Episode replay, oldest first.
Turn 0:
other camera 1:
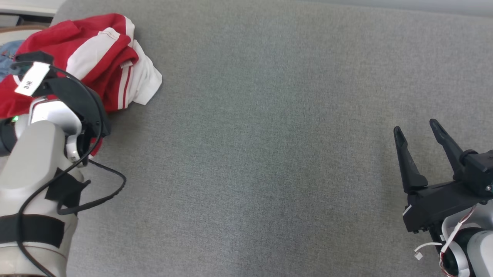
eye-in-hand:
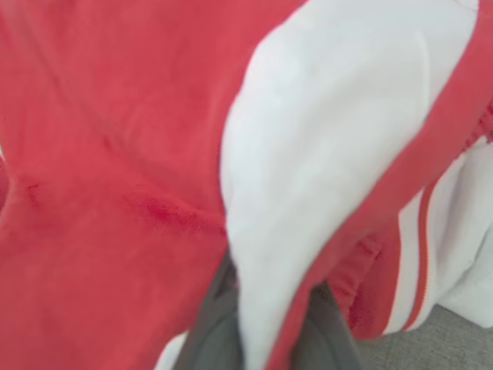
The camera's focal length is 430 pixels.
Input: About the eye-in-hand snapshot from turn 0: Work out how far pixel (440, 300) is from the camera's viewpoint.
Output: About 15.5 cm
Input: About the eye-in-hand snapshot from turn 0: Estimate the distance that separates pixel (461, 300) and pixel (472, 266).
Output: About 1.3 cm
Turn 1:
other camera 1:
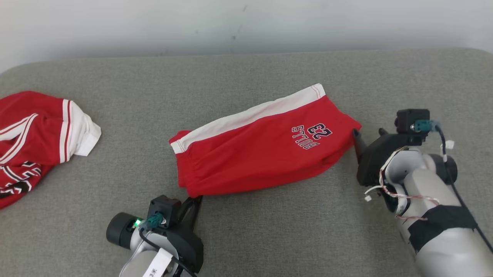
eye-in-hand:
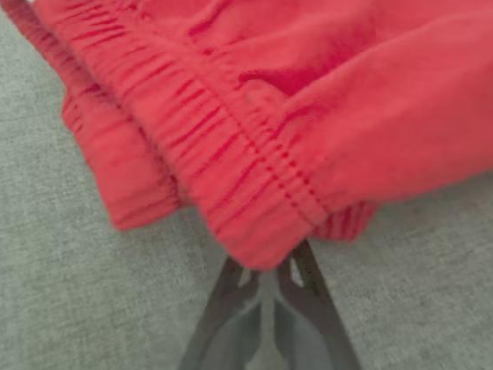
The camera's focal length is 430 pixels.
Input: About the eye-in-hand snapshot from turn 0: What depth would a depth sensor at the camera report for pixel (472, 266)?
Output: About 15.0 cm
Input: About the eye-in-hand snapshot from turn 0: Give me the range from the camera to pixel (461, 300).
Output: About 15.2 cm
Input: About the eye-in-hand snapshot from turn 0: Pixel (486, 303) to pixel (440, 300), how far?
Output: About 1.5 cm
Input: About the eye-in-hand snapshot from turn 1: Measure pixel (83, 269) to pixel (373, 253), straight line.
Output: About 7.4 cm
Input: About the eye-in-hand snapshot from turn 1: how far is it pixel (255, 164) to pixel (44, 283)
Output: About 6.2 cm
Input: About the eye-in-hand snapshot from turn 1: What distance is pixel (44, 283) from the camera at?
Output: About 10.6 cm
